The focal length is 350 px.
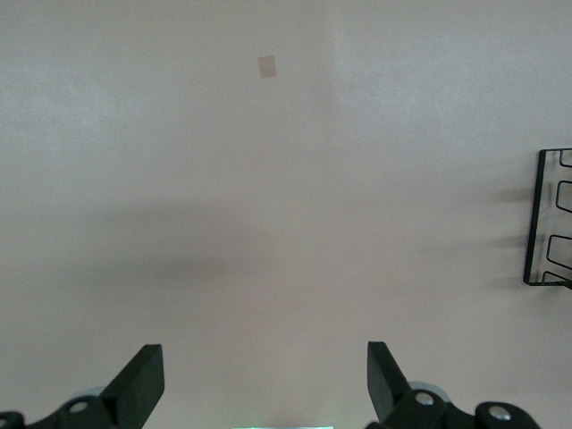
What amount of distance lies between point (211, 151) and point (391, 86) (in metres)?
0.29

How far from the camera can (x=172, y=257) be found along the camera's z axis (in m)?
0.58

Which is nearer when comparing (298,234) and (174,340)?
(298,234)

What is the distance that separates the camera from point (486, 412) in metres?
0.10

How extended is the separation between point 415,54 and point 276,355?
0.54m

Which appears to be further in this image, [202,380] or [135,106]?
[202,380]

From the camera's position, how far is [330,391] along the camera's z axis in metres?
0.63

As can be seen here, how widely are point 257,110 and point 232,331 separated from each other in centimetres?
37.5

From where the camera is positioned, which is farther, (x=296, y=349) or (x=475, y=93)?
(x=296, y=349)

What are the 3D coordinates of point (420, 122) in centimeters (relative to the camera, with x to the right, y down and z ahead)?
(20.3, -14.7, 53.2)

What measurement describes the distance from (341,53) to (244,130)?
18.5cm

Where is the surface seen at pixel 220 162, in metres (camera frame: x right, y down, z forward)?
(-0.108, -0.088, 0.545)

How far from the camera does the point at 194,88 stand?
1.711 ft

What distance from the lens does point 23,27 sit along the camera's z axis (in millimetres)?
503

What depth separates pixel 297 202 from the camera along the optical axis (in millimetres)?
559

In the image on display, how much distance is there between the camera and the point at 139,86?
1.707 feet

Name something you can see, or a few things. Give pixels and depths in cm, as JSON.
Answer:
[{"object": "black cup holder", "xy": [547, 219], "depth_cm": 56.3}]

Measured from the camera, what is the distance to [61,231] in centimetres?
56.9
